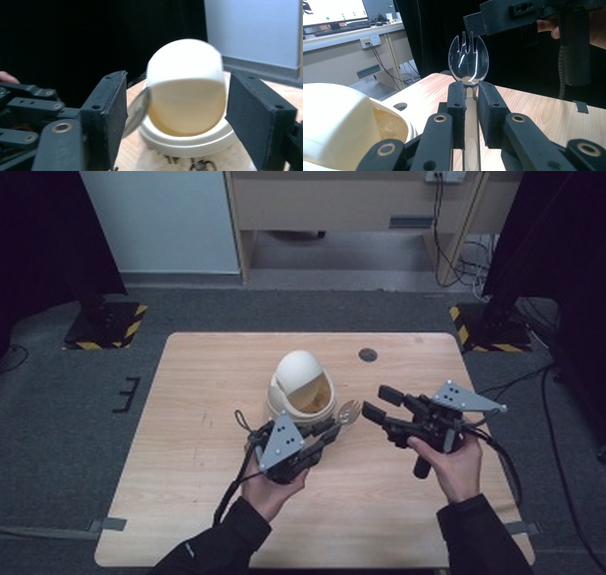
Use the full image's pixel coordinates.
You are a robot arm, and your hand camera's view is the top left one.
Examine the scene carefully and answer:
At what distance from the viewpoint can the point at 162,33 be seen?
1696 millimetres

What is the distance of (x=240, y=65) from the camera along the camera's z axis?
1777 mm

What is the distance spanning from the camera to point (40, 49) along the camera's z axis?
4.090 feet

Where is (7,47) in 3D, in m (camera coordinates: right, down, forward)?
(-0.748, -0.198, 1.151)

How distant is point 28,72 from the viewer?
1.247 metres

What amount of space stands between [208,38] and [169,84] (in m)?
1.775

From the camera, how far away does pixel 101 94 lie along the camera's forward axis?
8.3 cm

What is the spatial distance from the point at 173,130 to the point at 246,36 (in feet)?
5.192

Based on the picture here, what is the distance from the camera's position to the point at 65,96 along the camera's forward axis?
139.3cm

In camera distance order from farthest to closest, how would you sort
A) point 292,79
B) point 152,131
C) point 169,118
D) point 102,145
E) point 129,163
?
point 292,79 → point 129,163 → point 169,118 → point 152,131 → point 102,145

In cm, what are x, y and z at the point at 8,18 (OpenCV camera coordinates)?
(-72.8, -34.2, 111.8)

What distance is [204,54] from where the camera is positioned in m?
0.248

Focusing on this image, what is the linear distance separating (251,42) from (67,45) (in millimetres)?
1305

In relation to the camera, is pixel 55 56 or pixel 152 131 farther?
pixel 55 56

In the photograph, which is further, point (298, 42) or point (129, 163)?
point (298, 42)

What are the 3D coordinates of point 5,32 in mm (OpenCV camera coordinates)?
(-746, -272, 1128)

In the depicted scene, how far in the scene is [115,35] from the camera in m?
1.484

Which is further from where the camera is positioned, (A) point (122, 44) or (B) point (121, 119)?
(A) point (122, 44)

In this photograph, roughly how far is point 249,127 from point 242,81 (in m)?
0.019

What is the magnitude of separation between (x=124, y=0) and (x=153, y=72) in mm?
1324

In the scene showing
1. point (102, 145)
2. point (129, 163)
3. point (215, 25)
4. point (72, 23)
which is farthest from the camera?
point (215, 25)

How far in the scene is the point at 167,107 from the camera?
26.6 cm
